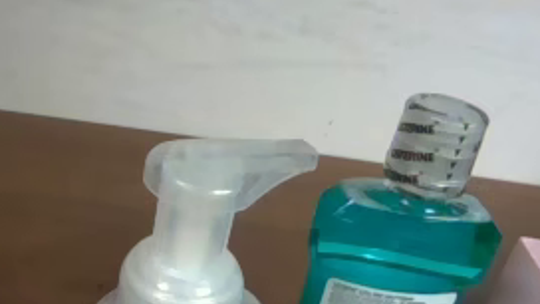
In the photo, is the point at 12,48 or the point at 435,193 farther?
the point at 12,48

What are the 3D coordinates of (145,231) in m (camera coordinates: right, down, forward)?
(-0.090, 0.057, 0.457)

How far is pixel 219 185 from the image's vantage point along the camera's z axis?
187 mm

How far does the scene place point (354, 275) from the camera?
0.273 metres

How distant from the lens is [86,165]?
531 mm

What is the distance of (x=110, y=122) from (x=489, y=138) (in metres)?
0.363

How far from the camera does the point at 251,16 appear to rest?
0.582 meters

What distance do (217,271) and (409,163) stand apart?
0.324 feet

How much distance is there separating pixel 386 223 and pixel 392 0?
1.200 feet

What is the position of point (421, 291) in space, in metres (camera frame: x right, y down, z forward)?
(0.062, 0.058, 0.276)

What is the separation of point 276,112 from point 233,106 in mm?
42

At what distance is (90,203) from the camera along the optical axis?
475 mm

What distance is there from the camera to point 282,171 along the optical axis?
0.676 ft

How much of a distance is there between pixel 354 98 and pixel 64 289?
1.131 feet

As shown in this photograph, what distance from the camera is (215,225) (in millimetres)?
192

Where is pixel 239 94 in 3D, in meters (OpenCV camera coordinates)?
(-0.031, -0.053, 0.612)

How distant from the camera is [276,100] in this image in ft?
2.028

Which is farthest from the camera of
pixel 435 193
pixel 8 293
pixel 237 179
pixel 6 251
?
pixel 6 251

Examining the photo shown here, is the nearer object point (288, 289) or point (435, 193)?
point (435, 193)

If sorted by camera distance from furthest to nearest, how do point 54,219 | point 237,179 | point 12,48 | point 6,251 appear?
point 12,48 > point 54,219 > point 6,251 > point 237,179

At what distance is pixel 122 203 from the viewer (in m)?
0.485

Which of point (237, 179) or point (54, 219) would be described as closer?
point (237, 179)

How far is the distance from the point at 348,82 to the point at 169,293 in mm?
448
